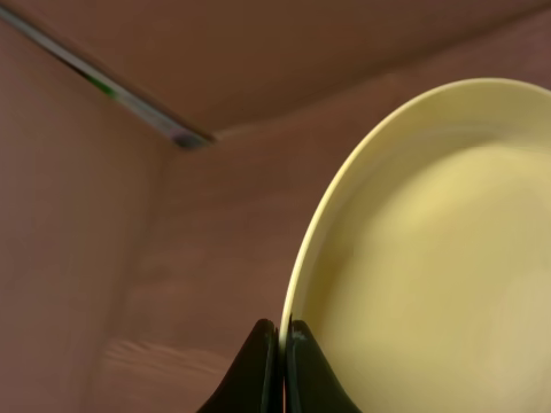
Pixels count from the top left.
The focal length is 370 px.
The distance between the lens and the surface at column 229, row 104 is 65.8 cm.
The vector from the surface at column 367, row 294 to the surface at column 71, row 383 has a length of 63.0 cm.
The surface at column 271, row 61 and the surface at column 229, row 104 sit about 14.8 cm from each other.
A string stretched from the surface at column 342, row 103 to the surface at column 359, row 258 would measure 43.0 cm.
The estimated depth of the surface at column 359, row 258 from the camera is 12.8 cm.
From the viewpoint of this photo, the surface at column 342, row 103 is 52.1 cm away.
The surface at column 367, row 294 sits 12.8 cm from the camera.
